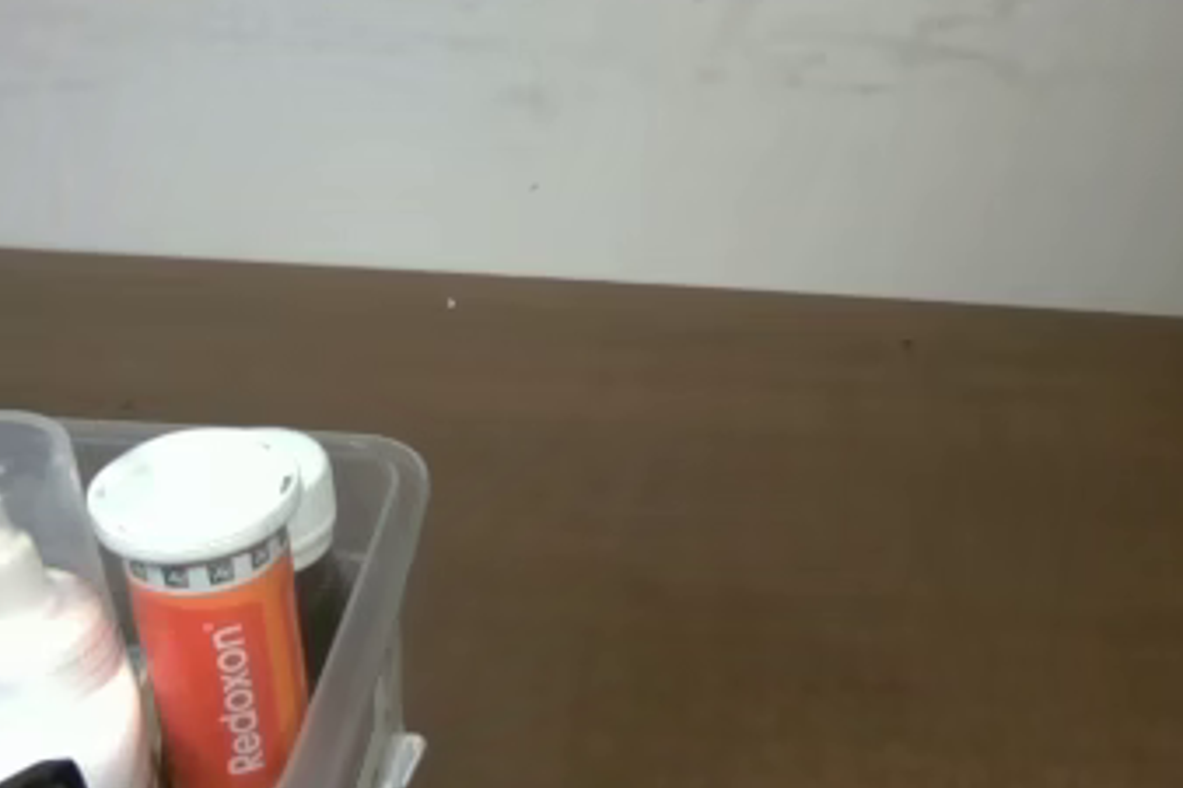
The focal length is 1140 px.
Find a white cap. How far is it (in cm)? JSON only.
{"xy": [194, 495], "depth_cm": 19.1}
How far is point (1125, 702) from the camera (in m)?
0.355
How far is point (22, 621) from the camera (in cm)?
18.3
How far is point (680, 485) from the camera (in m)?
0.455
